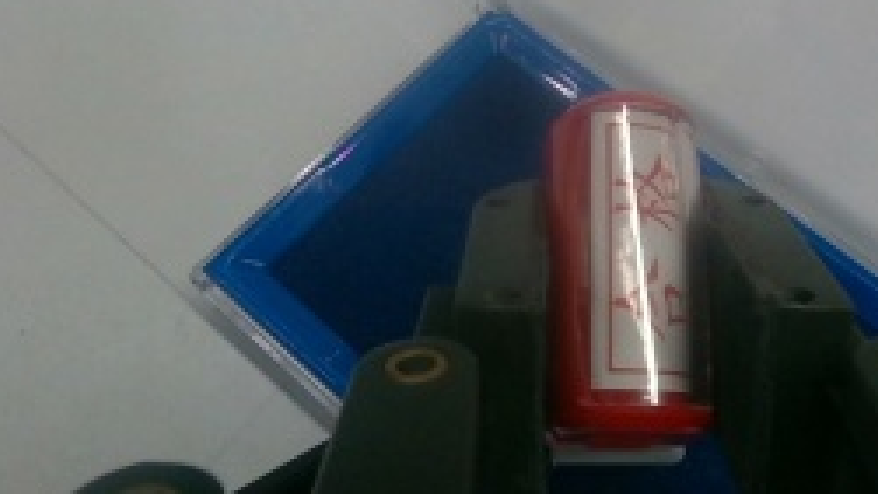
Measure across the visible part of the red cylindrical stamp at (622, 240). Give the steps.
True size ≈ 4.6 cm
Opposite edges: (616, 92), (631, 446)
Apparent size = sqrt((631 - 616)^2 + (446 - 92)^2) = 354 px
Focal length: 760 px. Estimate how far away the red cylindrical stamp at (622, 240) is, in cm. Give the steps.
Depth = focal length * true size / apparent size = 760 * 4.6 / 354 = 9.9 cm
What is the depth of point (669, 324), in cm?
8.9
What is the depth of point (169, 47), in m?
0.178
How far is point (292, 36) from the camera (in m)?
0.182
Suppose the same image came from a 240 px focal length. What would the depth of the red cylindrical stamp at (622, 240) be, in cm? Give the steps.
Depth = focal length * true size / apparent size = 240 * 4.6 / 354 = 3.1 cm
